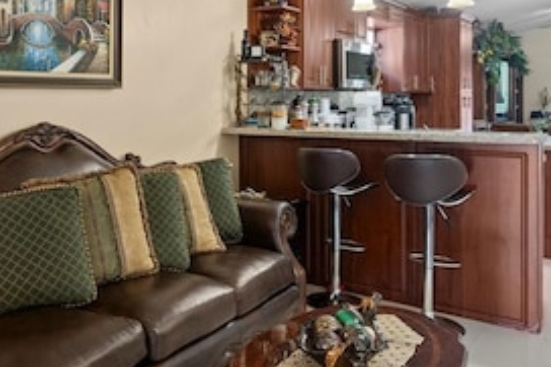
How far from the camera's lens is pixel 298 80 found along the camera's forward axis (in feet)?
15.2

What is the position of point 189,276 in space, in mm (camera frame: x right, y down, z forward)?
(-403, 410, 2751)

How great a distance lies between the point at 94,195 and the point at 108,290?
0.44 m

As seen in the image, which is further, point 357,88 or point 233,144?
point 357,88

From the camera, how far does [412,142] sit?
381 centimetres

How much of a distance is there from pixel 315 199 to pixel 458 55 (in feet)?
13.2

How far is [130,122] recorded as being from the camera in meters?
3.44

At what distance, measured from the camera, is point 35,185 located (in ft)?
8.53

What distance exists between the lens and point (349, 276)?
13.6 ft

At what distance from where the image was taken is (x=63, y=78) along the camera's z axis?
2920mm

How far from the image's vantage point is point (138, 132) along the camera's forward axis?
138 inches

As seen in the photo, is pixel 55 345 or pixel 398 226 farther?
pixel 398 226

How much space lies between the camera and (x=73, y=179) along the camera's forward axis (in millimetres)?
2739

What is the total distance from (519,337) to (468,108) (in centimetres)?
480

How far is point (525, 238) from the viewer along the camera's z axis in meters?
3.63

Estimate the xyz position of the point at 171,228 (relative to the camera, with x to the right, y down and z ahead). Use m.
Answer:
(-0.52, 0.21, 2.95)

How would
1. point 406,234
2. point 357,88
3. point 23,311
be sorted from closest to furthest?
1. point 23,311
2. point 406,234
3. point 357,88

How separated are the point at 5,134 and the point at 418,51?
5696 millimetres

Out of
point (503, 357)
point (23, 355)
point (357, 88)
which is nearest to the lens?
point (23, 355)

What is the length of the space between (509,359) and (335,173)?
1.21 meters

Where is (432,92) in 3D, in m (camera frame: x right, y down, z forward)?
(1.81, -1.12, 7.44)

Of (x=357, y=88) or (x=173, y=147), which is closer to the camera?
(x=173, y=147)

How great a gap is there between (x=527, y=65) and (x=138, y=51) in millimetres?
8638
